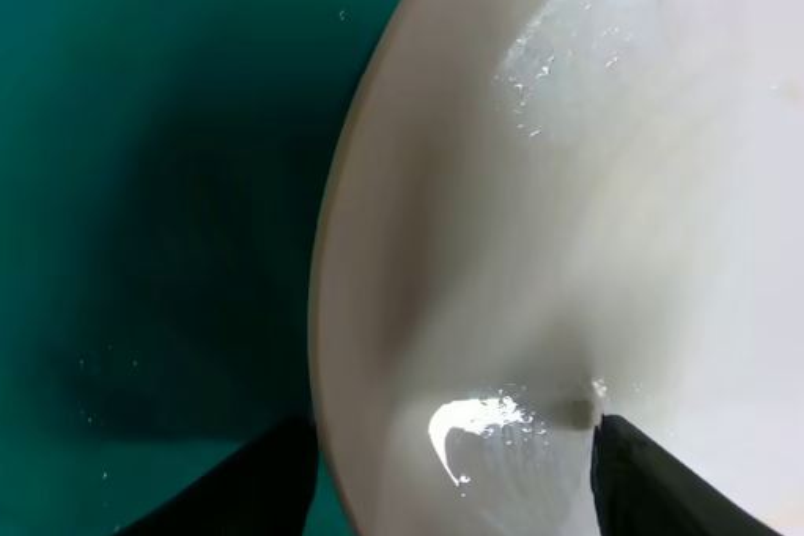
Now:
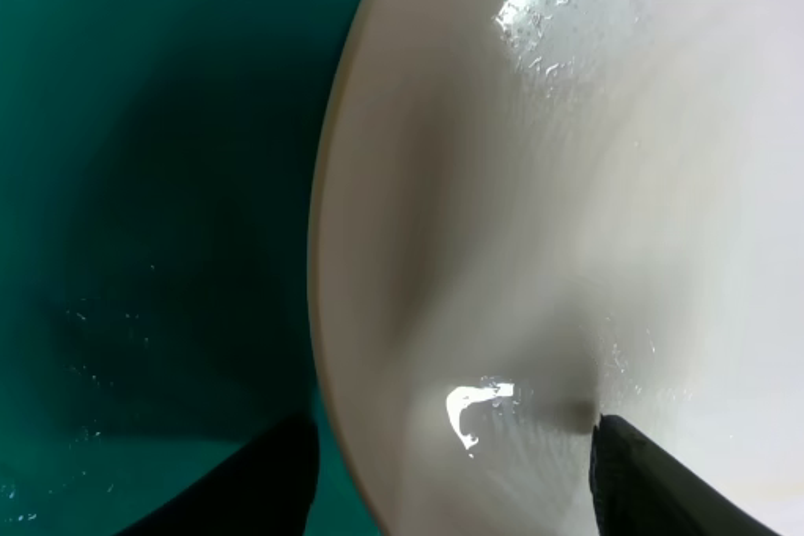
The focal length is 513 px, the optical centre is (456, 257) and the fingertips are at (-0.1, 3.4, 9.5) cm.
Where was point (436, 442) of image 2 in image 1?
[426, 469]
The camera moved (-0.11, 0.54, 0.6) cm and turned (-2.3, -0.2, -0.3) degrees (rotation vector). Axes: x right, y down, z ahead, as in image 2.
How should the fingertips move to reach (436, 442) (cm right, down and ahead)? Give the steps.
Match in image 1: (426, 469)
Lens distortion: small
Corrected for the turn = (426, 469) rotated by (2.3, 0.2, 0.3) degrees = (427, 445)
Parallax in x = 427 - 436 = -9 px, too small to triangulate
Depth by eye: about 9.4 cm
Right of the camera = (x - centre x) * depth / focal length = (436 - 456) * 9.4 / 513 = -0.4 cm
Down from the camera = (y - centre y) * depth / focal length = (442 - 257) * 9.4 / 513 = 3.4 cm
Offset = (right, down, depth) - fingertips = (-0.4, 3.4, 9.4) - (-0.1, 3.4, 9.5) = (-0.3, 0.0, -0.1) cm
Between the fingers? yes
